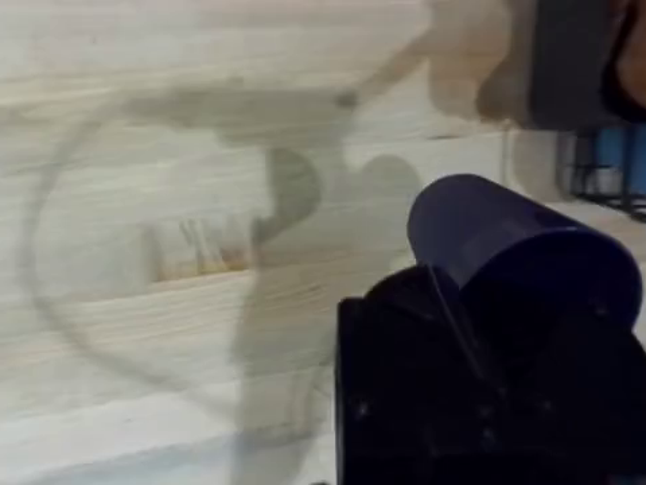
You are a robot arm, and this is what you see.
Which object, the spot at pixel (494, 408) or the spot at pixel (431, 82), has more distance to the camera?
The spot at pixel (431, 82).
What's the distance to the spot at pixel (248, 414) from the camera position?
417 millimeters.
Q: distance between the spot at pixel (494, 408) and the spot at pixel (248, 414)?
337 millimeters.
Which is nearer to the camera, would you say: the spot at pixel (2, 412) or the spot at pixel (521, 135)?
The spot at pixel (2, 412).
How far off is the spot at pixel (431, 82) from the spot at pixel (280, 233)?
178 millimeters.
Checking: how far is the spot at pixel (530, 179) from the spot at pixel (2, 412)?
477 millimeters.
